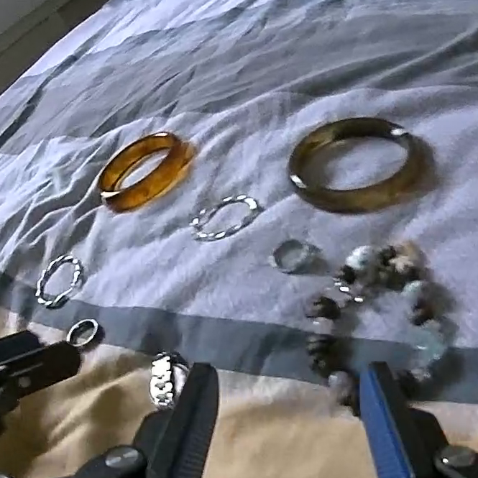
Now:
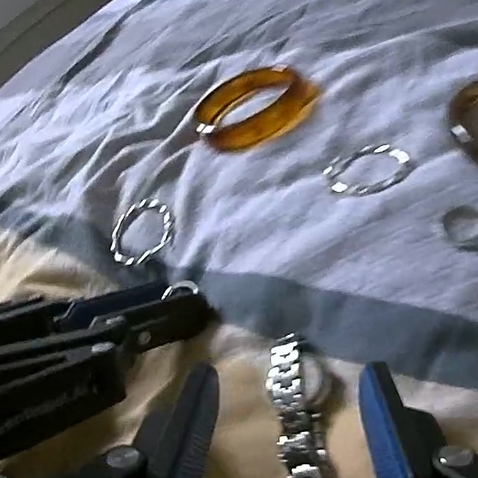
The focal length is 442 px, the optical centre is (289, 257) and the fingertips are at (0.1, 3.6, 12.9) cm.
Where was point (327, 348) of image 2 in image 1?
[190, 358]
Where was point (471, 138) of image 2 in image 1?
[303, 183]
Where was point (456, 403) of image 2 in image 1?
[280, 390]
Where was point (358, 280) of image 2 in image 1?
[211, 305]
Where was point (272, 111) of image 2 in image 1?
[157, 173]
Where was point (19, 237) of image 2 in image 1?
out of view
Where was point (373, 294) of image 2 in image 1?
[221, 315]
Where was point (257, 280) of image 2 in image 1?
[141, 312]
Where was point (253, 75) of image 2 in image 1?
[145, 141]
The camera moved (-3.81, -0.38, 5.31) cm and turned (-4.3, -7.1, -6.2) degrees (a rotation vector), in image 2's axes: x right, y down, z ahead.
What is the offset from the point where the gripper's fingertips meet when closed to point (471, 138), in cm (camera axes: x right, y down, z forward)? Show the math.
Match in image 1: (303, 183)
Lens distortion: too large to triangulate
Estimated depth ≈ 18.4 cm
Right of the camera ≈ 8.3 cm
Down from the camera ≈ -5.4 cm
From the fingertips = (right, down, depth) - fingertips = (8.3, -5.4, 18.4) - (0.1, 3.6, 12.9) = (8.2, -9.0, 5.5) cm
If I closed now, would that point be between the fingertips? no
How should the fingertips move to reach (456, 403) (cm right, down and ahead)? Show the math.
Match in image 1: (280, 390)
Lens distortion: too large to triangulate
Estimated depth ≈ 12.2 cm
Right of the camera ≈ 5.1 cm
Down from the camera ≈ 4.4 cm
From the fingertips = (right, down, depth) - fingertips = (5.1, 4.4, 12.2) - (0.1, 3.6, 12.9) = (5.0, 0.8, -0.7) cm
If I closed now, would that point be between the fingertips? maybe
